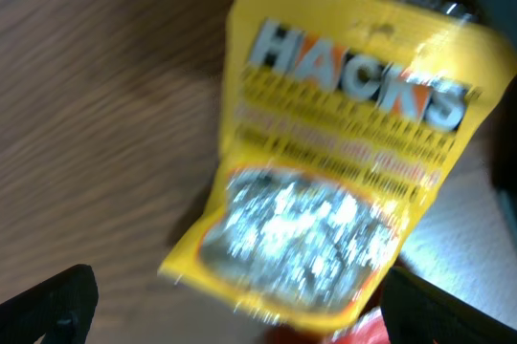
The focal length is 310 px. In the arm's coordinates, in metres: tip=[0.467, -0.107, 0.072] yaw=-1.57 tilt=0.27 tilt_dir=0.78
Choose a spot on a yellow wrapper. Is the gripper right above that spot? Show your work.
Yellow wrapper: at (366, 80)
Going straight down, the gripper lands at: (253, 219)
Error right in the image: about 0.042 m
Error up in the image: about 0.061 m
Image right, in the arm's axes = (cos(yaw), sin(yaw)) = (cos(-1.57), sin(-1.57)) = (0.001, -1.000)
Image up, in the arm's axes = (-sin(yaw), cos(yaw)) = (1.000, 0.001)
Move = error right * image right + error up * image up = 0.042 * (0.001, -1.000) + 0.061 * (1.000, 0.001) = (0.061, -0.042) m
Goal = tip + move = (0.467, -0.107) + (0.061, -0.042) = (0.528, -0.149) m
Distance to move = sqrt(0.061^2 + (-0.042)^2) = 0.074 m
Lined up (within 0.02 m)? 0.074 >= 0.02, so no
